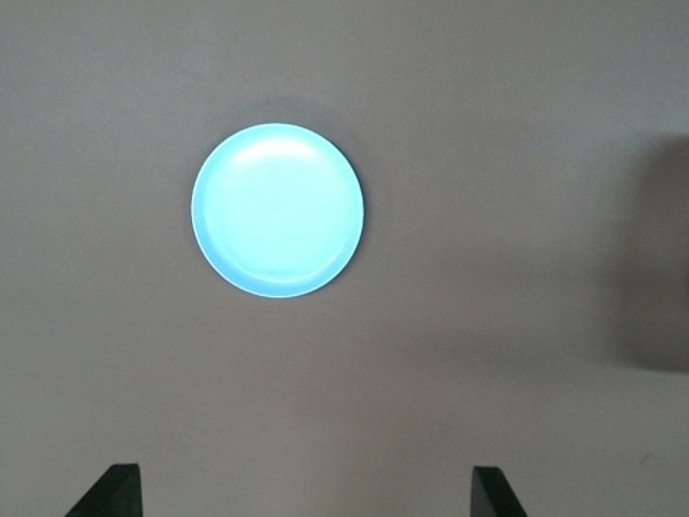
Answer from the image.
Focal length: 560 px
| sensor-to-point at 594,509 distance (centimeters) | 65.0 |
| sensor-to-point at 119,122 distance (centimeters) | 61.0 |
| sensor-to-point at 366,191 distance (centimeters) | 60.9 |
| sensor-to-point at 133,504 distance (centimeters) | 14.3 |
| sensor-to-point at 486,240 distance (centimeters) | 61.0 |
